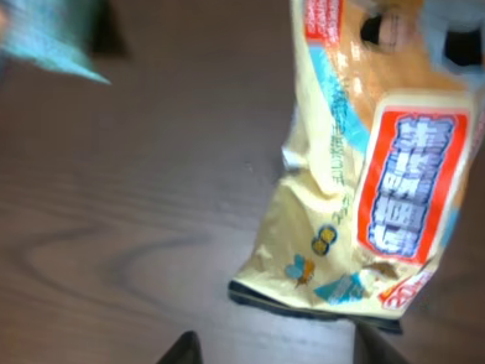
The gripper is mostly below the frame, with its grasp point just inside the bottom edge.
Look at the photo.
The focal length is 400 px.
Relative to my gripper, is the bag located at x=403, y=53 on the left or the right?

Confirmed: right.

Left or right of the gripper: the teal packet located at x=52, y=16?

It's left for the teal packet located at x=52, y=16.

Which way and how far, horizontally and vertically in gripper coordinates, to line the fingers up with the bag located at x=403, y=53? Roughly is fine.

It's 6 cm right and 6 cm up.

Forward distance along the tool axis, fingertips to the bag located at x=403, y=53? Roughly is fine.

Looks like 12 cm.

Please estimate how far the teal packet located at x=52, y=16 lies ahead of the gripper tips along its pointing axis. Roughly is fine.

Approximately 18 cm.

